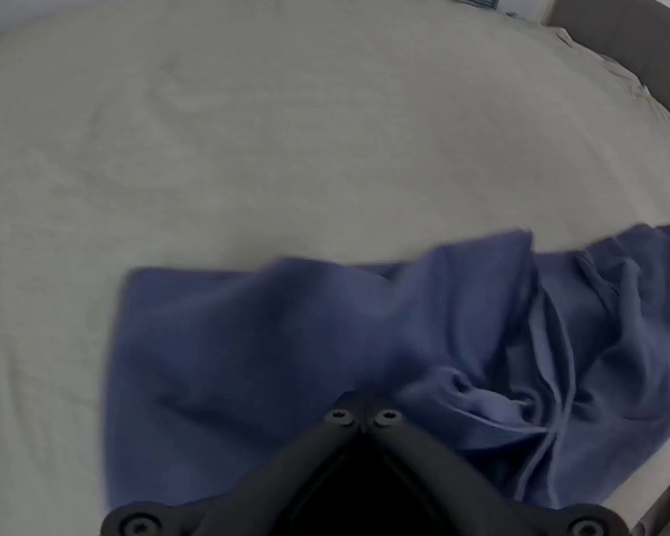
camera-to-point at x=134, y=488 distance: 98 millimetres.
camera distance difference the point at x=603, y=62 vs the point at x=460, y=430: 459 millimetres.
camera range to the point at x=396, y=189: 210 millimetres.
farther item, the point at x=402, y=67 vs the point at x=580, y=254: The point at x=402, y=67.
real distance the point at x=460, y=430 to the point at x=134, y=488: 133 millimetres.
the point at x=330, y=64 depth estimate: 301 millimetres.
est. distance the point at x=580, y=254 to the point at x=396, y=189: 139 millimetres.
